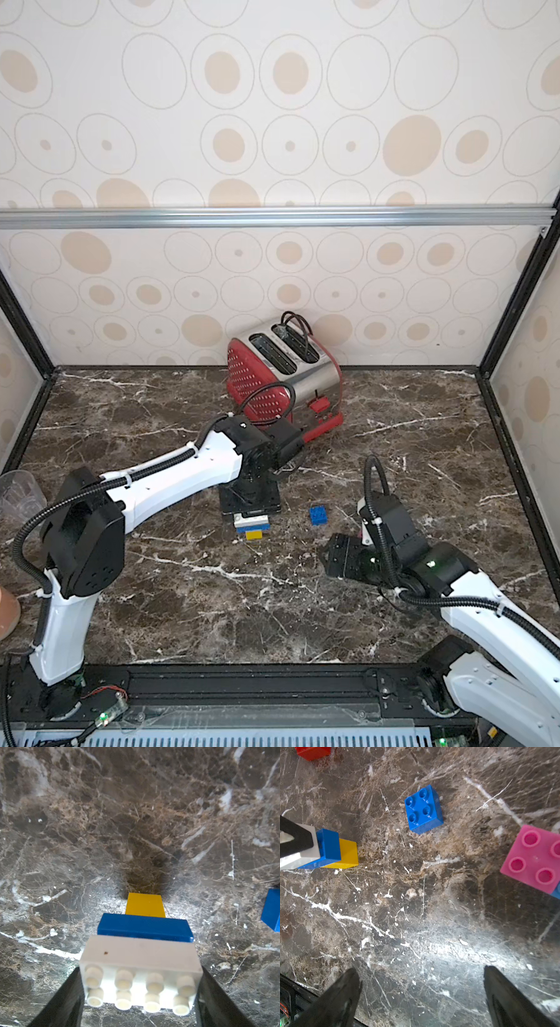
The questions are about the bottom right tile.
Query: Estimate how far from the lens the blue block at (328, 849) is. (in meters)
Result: It's roughly 0.18 meters from the lens.
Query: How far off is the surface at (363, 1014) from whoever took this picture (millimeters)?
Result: It's about 242 millimeters away.
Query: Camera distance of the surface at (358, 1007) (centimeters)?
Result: Somewhere near 25 centimeters.
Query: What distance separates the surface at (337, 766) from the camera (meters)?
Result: Roughly 0.24 meters from the viewpoint.
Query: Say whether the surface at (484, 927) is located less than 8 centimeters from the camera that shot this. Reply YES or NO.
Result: NO.
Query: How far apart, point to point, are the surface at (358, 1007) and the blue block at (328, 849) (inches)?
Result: Around 9 inches, point to point.
